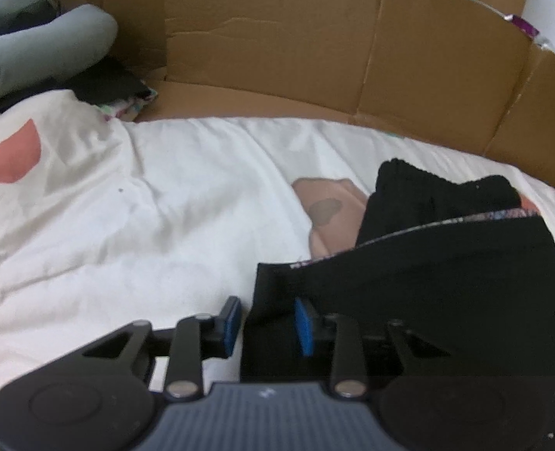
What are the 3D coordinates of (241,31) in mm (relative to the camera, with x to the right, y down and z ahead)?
(-48, -270, 329)

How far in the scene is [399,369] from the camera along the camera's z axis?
0.210 ft

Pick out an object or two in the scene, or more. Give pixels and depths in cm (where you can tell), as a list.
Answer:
- gray neck pillow [33,45]
- white bed sheet [134,204]: 20.1 cm
- black cloth [424,285]: 14.8 cm
- brown cardboard wall [269,38]: 32.8 cm

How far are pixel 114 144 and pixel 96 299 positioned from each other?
155 mm

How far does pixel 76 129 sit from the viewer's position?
0.715 feet

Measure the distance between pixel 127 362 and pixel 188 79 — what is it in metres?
0.441

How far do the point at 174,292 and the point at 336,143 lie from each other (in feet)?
0.690

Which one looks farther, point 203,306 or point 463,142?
point 463,142

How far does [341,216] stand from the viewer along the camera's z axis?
219 mm

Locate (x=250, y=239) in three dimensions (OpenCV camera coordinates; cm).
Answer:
(-1.8, 1.0, 19.5)

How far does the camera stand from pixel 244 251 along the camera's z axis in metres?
0.189

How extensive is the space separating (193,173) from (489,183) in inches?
10.13

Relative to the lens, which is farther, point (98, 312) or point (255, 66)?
point (255, 66)

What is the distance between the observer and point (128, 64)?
0.388m

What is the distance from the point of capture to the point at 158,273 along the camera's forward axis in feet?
0.563

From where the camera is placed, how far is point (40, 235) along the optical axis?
168 millimetres

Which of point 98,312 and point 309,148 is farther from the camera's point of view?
point 309,148

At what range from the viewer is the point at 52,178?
7.51 inches
